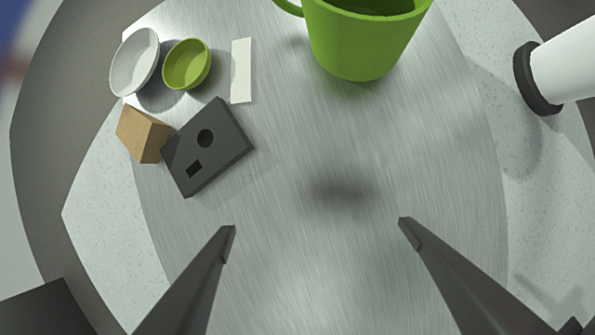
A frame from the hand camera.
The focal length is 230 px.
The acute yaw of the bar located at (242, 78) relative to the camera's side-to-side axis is 87 degrees.
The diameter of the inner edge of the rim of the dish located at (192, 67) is 5.5 cm.
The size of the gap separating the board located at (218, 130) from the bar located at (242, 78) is 0.4 cm.
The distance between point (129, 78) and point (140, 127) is 9.3 cm.
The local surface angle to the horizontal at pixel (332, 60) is 90 degrees.
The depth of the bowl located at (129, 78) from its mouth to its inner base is 1.9 cm.
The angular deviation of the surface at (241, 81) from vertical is 90 degrees.
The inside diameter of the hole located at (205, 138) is 1.8 cm.
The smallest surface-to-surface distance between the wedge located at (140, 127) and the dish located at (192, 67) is 3.7 cm.
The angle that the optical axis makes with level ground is 81 degrees.
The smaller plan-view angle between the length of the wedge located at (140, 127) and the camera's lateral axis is 24 degrees.
